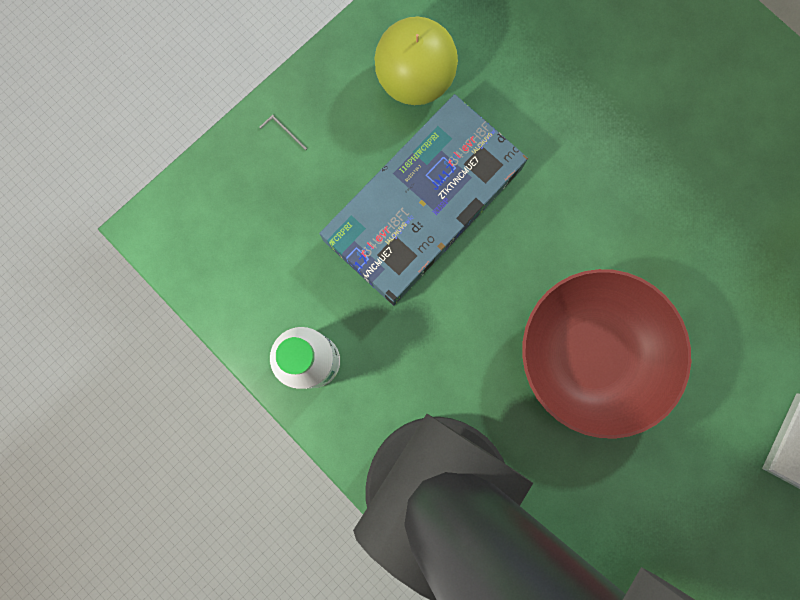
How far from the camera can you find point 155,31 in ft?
4.91

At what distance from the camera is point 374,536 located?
0.47 metres

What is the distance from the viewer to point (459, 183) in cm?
60.9

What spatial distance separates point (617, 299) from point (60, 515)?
1.28m

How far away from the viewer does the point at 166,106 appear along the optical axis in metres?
1.47

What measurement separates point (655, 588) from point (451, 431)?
282 mm

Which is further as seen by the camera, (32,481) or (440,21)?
(32,481)

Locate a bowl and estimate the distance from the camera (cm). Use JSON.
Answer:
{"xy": [606, 353], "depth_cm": 61.9}

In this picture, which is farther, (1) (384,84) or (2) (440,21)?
(2) (440,21)

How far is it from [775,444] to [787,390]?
55mm

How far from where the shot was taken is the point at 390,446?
57.6 centimetres

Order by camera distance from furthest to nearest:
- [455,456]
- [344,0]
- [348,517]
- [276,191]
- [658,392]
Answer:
[344,0]
[348,517]
[276,191]
[658,392]
[455,456]

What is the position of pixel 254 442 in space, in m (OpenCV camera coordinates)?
(-0.315, 0.309, 1.369)

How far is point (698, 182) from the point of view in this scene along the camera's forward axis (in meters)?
0.65

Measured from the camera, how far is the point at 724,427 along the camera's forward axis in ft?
2.01

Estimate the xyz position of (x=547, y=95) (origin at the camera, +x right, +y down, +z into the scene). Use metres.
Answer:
(0.154, -0.213, 0.659)

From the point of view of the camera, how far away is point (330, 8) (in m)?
1.50

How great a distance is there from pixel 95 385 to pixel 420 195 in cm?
107.8
